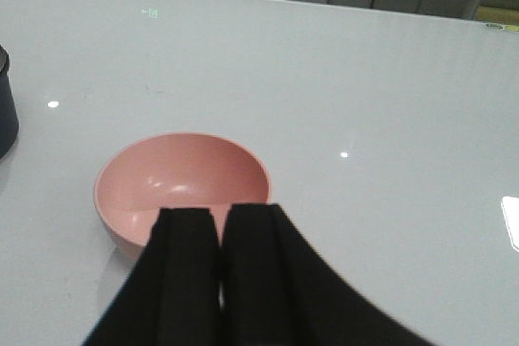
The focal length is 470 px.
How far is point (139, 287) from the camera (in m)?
0.082
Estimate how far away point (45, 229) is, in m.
0.394
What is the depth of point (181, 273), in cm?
8.6
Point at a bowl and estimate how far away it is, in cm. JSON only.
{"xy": [170, 171], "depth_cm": 40.9}
